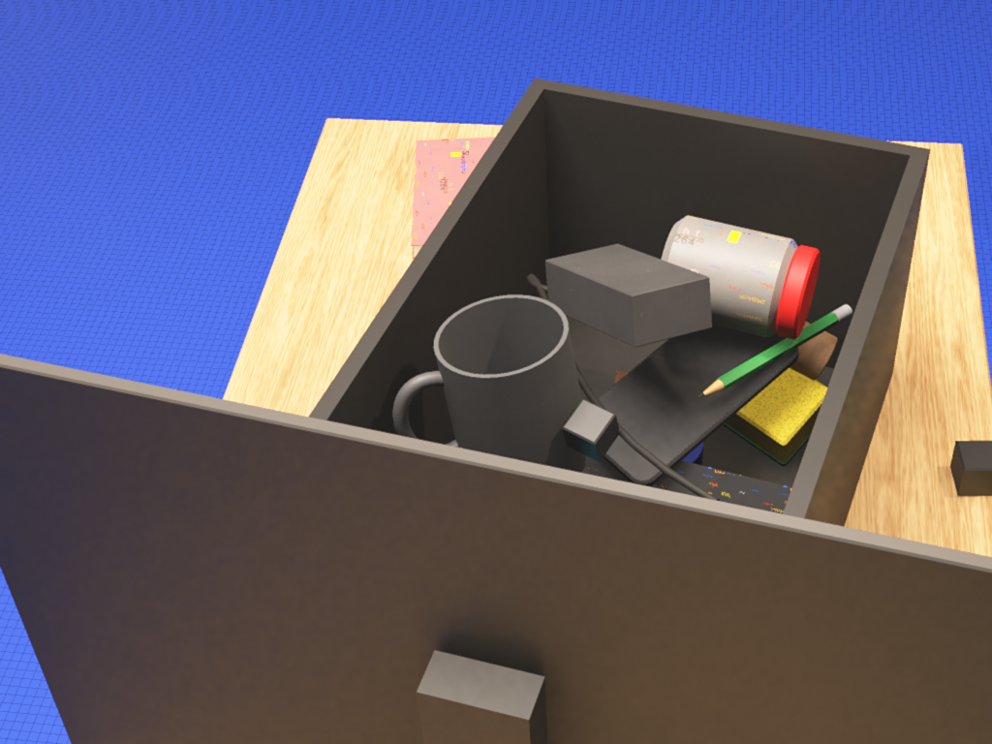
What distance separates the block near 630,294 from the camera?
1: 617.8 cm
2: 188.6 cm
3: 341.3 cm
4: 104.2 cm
4: 104.2 cm
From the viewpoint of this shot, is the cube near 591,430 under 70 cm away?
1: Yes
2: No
2: No
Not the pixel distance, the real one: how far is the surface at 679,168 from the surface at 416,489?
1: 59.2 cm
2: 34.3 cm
1: 59.2 cm
